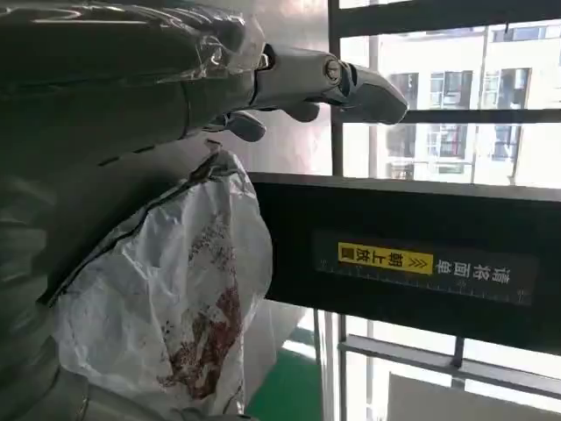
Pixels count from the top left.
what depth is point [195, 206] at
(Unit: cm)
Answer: 27.8 centimetres
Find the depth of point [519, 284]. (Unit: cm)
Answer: 30.8 centimetres
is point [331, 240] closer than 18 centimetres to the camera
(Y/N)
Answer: N
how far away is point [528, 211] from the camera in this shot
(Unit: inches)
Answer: 11.3 inches
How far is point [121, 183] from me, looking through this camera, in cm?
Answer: 27.8 centimetres
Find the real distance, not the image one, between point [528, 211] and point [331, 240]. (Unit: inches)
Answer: 6.8 inches
